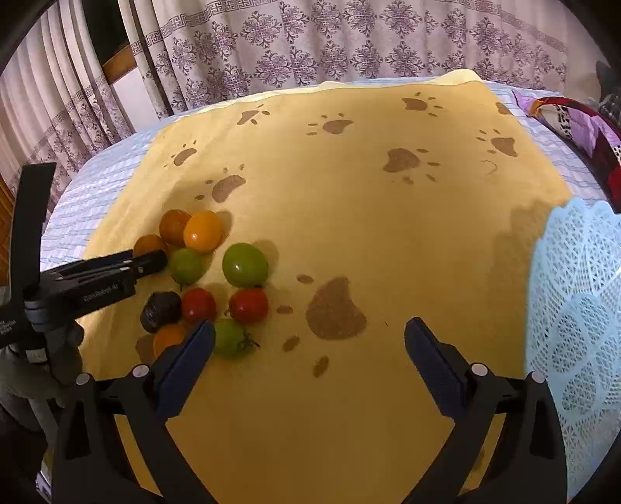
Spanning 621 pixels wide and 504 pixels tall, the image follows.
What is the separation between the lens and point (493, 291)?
0.127m

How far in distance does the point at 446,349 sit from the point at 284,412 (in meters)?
0.100

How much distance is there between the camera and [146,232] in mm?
232

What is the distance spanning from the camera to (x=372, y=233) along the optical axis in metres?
0.175

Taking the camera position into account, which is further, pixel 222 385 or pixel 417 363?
pixel 222 385

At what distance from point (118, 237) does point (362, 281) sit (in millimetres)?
298

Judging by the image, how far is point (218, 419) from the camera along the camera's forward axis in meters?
0.121

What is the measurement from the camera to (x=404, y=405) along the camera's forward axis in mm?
107

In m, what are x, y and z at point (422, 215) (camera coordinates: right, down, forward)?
(0.091, -0.031, 0.172)

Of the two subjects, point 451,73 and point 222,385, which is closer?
point 222,385

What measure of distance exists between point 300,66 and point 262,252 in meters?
0.642

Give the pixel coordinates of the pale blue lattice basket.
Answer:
(578, 310)

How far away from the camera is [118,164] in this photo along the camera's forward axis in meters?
0.398

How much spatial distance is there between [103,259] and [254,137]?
24.7cm

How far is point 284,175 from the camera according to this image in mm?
239

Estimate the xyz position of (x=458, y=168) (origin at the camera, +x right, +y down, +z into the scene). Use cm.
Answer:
(15.0, -8.6, 19.2)

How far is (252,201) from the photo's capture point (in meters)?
0.226

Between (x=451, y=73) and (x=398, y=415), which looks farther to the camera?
(x=451, y=73)
